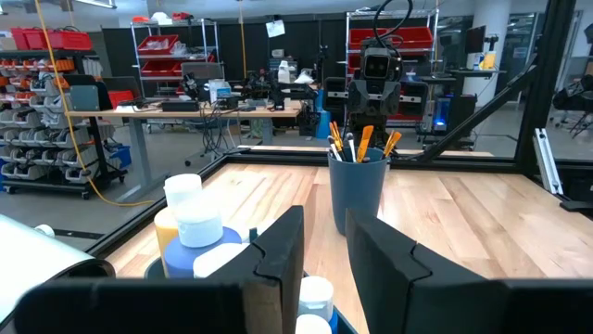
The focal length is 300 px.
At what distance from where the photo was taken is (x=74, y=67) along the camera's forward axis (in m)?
2.582

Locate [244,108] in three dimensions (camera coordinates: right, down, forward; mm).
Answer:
(-432, -484, 2366)

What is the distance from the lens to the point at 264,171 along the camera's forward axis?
0.768 metres

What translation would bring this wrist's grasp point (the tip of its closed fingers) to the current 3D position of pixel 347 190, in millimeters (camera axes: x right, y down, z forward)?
(57, 10, 305)

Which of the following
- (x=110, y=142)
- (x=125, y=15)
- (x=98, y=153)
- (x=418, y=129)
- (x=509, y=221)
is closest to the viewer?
(x=509, y=221)

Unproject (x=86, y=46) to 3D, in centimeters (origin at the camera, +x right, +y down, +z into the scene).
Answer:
(-189.8, -109.6, 265.4)

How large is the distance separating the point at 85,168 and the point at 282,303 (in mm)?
3316

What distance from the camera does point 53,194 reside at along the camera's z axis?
2.905 m

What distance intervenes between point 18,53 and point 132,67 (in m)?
2.945

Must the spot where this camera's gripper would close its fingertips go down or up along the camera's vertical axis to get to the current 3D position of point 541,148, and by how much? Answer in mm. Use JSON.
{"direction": "up", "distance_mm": 64}

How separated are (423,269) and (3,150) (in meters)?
3.987

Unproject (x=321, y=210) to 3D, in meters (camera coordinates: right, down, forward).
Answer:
(0.041, 0.075, 0.555)

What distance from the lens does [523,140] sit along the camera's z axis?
69.0 cm

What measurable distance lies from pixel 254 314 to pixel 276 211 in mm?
518

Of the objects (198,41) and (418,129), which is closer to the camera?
(418,129)

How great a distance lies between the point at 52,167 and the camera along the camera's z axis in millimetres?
2847

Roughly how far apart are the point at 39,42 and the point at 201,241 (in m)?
3.204

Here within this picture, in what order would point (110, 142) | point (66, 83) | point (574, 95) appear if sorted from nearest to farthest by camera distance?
point (574, 95) < point (66, 83) < point (110, 142)

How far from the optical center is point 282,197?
615 millimetres

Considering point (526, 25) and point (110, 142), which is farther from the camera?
point (526, 25)

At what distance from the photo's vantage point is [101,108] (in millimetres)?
2452

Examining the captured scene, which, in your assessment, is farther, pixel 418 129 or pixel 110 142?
pixel 418 129

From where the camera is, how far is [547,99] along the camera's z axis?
64.7 centimetres

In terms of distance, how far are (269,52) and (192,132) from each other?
6.216 ft

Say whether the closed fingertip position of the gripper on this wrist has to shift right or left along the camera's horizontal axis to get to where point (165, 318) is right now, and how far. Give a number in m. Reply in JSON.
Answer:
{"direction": "left", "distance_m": 0.026}

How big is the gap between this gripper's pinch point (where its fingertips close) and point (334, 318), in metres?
0.140

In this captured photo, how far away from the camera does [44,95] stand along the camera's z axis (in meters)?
2.508
